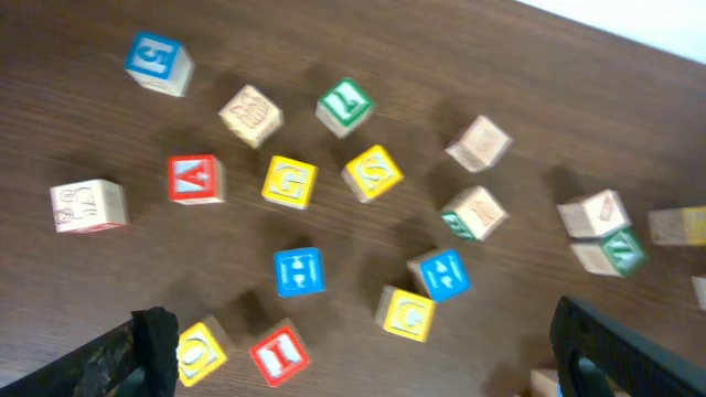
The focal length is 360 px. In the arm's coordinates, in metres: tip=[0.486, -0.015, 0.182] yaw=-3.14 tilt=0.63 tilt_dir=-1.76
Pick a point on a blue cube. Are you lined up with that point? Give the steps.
Blue cube: at (298, 263)
Spot straight below the gripper: (320, 284)
Gap right in the image ~ -0.015 m
Gap up in the image ~ 0.014 m
Image right, in the arm's axes = (cos(yaw), sin(yaw)) = (cos(-3.14), sin(-3.14)) = (-1.000, -0.002)
Image up, in the arm's axes = (-sin(yaw), cos(yaw)) = (0.002, -1.000)
Move = gap right * image right + gap up * image up = -0.015 * (-1.000, -0.002) + 0.014 * (0.002, -1.000) = (0.015, -0.014) m
Target = tip + move = (0.486, -0.015) + (0.015, -0.014) = (0.501, -0.029) m
Length of the move = sqrt(0.015**2 + (-0.014)**2) = 0.021 m
Lined up (within 0.02 m)? 0.021 >= 0.02, so no
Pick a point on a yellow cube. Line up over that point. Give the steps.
Yellow cube: at (288, 188)
Spot straight below the gripper: (320, 284)
Gap right in the image ~ -0.024 m
Gap up in the image ~ 0.066 m
Image right, in the arm's axes = (cos(yaw), sin(yaw)) = (cos(-3.14), sin(-3.14)) = (-1.000, -0.002)
Image up, in the arm's axes = (-sin(yaw), cos(yaw)) = (0.002, -1.000)
Move = gap right * image right + gap up * image up = -0.024 * (-1.000, -0.002) + 0.066 * (0.002, -1.000) = (0.024, -0.066) m
Target = tip + move = (0.486, -0.015) + (0.024, -0.066) = (0.510, -0.081) m
Length of the move = sqrt(0.024**2 + (-0.066)**2) = 0.070 m
Lined up to begin with (within 0.02 m)? 0.070 >= 0.02, so no
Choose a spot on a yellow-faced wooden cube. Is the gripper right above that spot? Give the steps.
Yellow-faced wooden cube: at (405, 309)
Spot straight below the gripper: (320, 284)
Gap right in the image ~ 0.061 m
Gap up in the image ~ -0.018 m
Image right, in the arm's axes = (cos(yaw), sin(yaw)) = (cos(-3.14), sin(-3.14)) = (-1.000, -0.002)
Image up, in the arm's axes = (-sin(yaw), cos(yaw)) = (0.002, -1.000)
Move = gap right * image right + gap up * image up = 0.061 * (-1.000, -0.002) + (-0.018) * (0.002, -1.000) = (-0.061, 0.018) m
Target = tip + move = (0.486, -0.015) + (-0.061, 0.018) = (0.425, 0.003) m
Length of the move = sqrt((-0.061)**2 + 0.018**2) = 0.064 m
Lined up (within 0.02 m)? 0.064 >= 0.02, so no
